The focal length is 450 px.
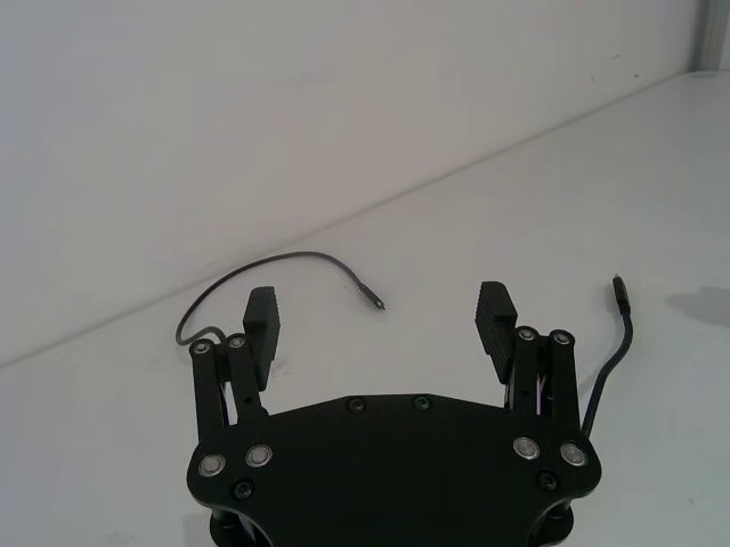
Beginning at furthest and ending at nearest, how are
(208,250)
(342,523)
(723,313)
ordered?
(208,250), (723,313), (342,523)

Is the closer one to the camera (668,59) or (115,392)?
(115,392)

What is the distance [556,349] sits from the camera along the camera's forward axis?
5.83 inches

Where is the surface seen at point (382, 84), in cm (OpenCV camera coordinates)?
(2.3, -22.9, 53.7)

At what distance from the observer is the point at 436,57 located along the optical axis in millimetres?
563

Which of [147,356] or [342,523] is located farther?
[147,356]

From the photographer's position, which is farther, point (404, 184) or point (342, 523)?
point (404, 184)

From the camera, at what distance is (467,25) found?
0.569 m

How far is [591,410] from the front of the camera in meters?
0.312

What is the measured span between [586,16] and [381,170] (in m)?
0.404

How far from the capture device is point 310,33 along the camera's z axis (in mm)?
470

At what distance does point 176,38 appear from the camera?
1.338 ft

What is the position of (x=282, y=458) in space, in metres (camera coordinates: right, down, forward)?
(-0.020, 0.044, 0.107)

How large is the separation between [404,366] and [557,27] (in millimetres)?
558

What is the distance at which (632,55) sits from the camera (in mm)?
756

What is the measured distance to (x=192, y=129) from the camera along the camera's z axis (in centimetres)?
44.3

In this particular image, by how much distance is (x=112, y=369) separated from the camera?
452 millimetres

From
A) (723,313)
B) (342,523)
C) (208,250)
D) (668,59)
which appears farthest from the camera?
(668,59)

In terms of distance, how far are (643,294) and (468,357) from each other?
166 millimetres

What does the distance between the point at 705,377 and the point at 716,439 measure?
0.048 meters

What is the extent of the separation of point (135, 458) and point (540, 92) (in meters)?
0.702

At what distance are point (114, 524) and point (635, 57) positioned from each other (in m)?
0.958

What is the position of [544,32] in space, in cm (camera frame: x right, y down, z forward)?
(25.8, -34.7, 63.4)
